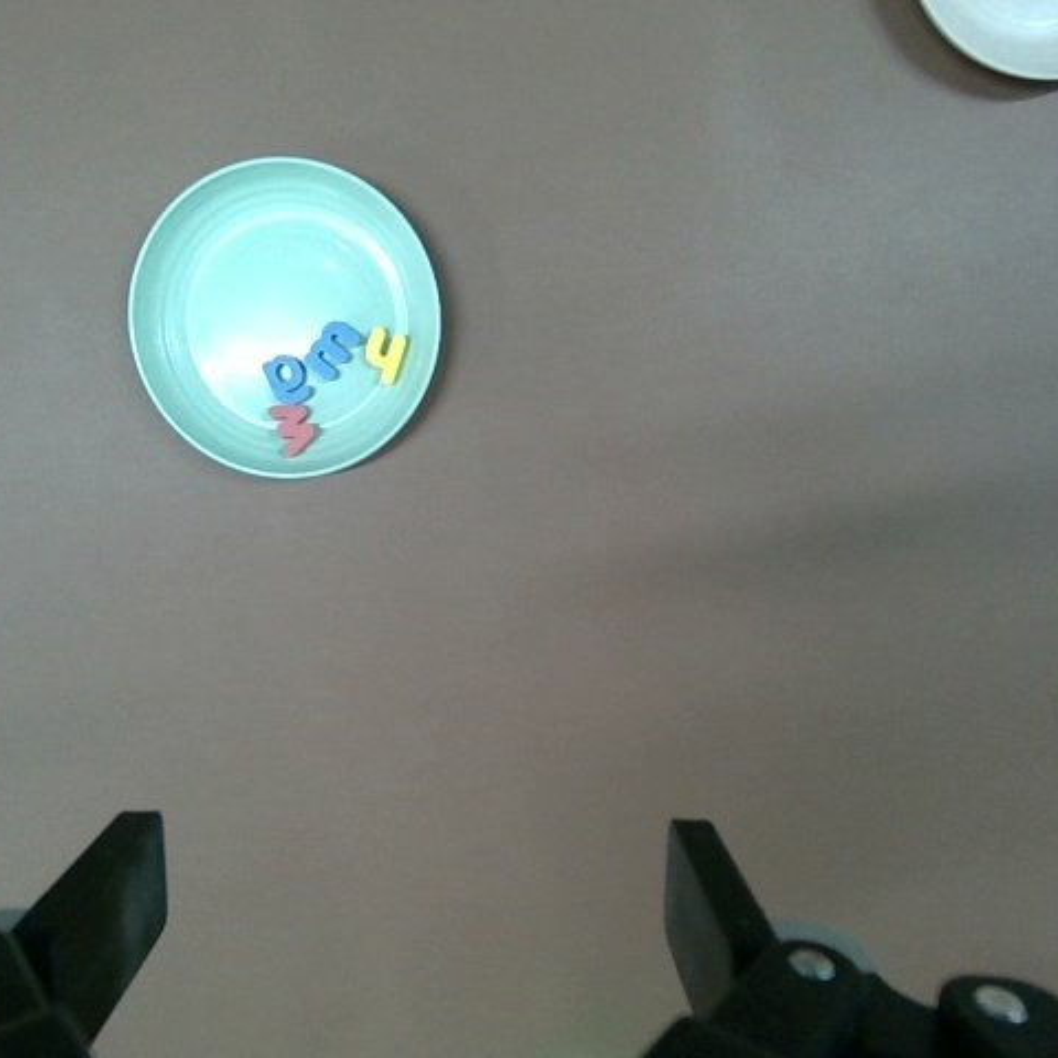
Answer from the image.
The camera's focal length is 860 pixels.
<question>Measure the width of the blue plate from the image.</question>
<answer>0.198 m</answer>
<question>What is the distance between the camera and the blue plate?</question>
<answer>0.557 m</answer>
